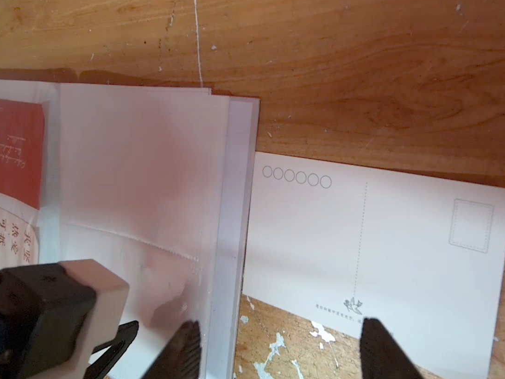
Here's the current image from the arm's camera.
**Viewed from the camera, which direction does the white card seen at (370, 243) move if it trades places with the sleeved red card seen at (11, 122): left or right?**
left

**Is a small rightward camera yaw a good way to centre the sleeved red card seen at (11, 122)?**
no

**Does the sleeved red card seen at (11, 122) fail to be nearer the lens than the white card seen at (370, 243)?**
yes

